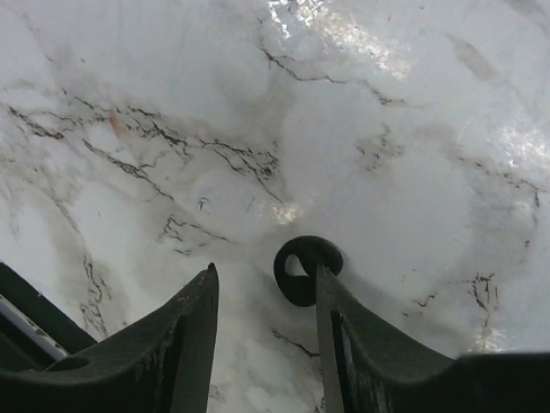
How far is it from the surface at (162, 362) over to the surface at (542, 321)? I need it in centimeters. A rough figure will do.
About 13 cm, straight-line.

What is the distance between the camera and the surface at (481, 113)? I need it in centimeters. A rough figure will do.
Depth: 14 cm.

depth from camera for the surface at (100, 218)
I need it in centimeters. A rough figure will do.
It's roughly 19 cm from the lens.

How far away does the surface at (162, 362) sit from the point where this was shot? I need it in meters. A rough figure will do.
Roughly 0.08 m from the viewpoint.

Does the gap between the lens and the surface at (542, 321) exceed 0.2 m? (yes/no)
No

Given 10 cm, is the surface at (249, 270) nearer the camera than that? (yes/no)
No

